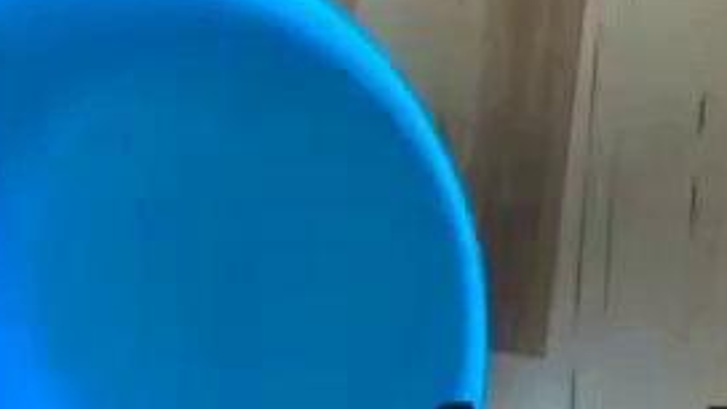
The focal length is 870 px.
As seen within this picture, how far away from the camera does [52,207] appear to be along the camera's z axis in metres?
0.18

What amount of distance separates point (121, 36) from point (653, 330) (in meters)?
0.11

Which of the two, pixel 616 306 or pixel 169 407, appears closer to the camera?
pixel 616 306

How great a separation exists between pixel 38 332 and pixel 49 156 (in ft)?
0.12

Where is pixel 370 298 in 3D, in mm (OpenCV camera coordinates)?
(2, 18, 168)

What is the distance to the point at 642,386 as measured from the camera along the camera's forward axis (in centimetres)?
15.3

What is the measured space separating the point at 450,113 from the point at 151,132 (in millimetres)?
57

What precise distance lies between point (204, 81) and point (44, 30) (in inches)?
1.06

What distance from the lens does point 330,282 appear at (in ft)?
0.56

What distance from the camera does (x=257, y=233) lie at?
0.17 m

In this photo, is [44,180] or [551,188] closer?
[551,188]

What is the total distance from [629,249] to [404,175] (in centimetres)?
4.4

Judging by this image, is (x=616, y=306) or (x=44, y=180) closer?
(x=616, y=306)

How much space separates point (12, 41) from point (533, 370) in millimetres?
105

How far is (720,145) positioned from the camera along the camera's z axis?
14.7 centimetres

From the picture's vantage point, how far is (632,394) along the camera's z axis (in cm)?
15.4

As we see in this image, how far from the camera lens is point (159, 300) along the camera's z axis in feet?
0.59

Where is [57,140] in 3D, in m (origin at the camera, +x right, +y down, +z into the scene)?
(-0.055, -0.011, 0.176)

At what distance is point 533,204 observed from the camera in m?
0.16

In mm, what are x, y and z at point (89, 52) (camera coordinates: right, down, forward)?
(-46, -26, 165)

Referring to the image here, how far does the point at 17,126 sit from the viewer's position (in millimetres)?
171
